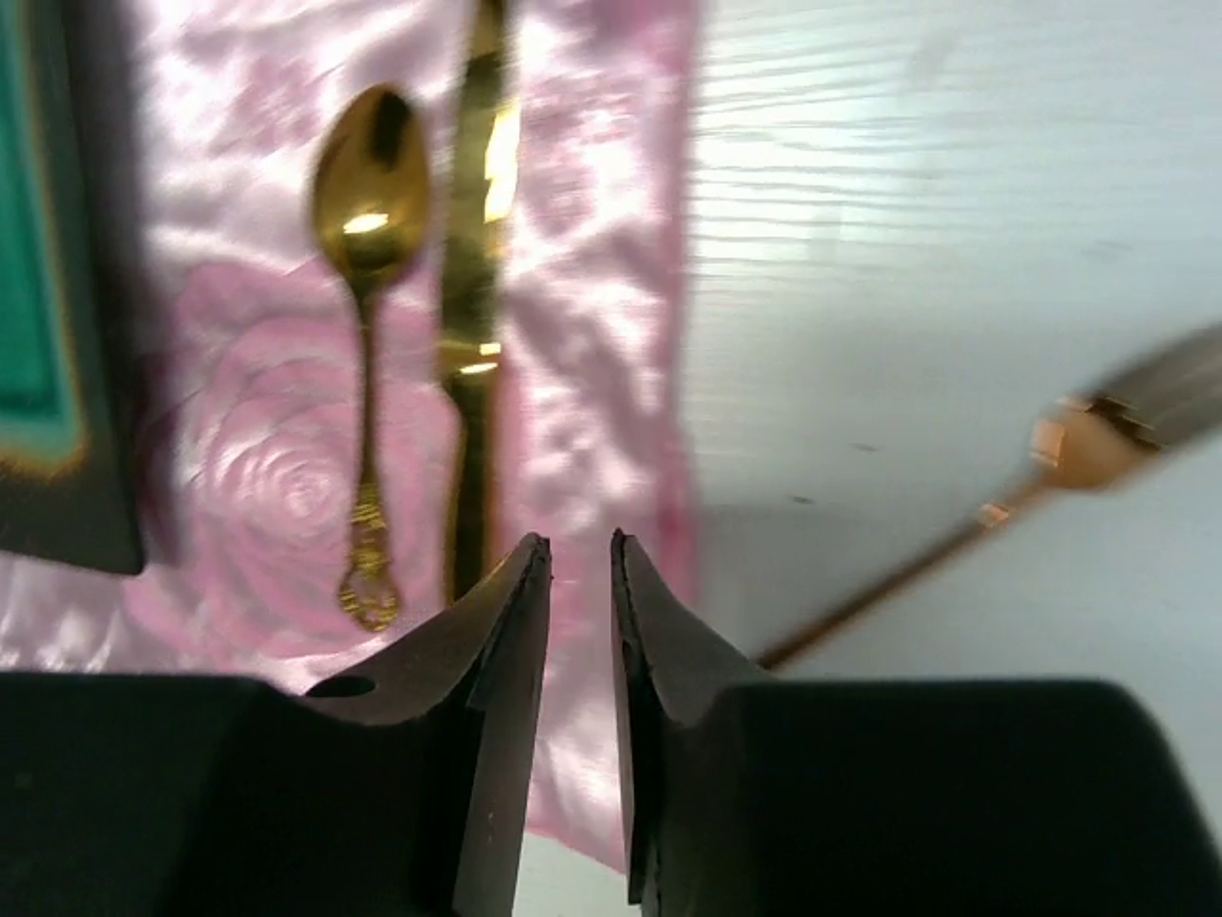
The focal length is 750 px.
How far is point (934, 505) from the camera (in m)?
0.193
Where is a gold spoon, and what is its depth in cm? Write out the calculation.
Location: (371, 180)
Edge pixels: (371, 88), (371, 629)
Size in the image = 629 − 88 = 541 px
Actual size ≈ 15.8 cm
Distance from the camera = focal length × actual size / size in the image = 750 × 15.8 / 541 = 21.9 cm
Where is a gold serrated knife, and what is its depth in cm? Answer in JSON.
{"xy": [482, 170], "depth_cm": 19.3}
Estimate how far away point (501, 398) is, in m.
0.208
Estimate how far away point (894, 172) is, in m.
0.177
